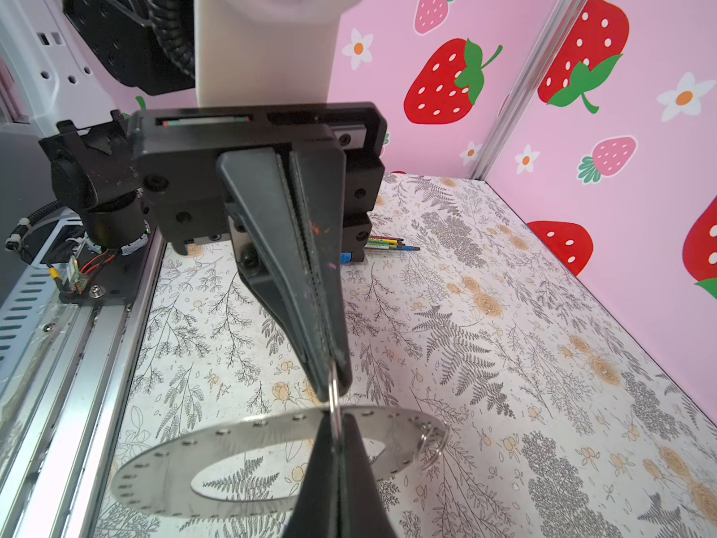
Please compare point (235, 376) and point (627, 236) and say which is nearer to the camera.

point (235, 376)

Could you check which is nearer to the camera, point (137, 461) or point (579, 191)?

point (137, 461)

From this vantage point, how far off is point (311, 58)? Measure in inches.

4.4

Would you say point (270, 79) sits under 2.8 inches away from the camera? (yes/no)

no

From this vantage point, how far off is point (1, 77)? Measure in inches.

18.1

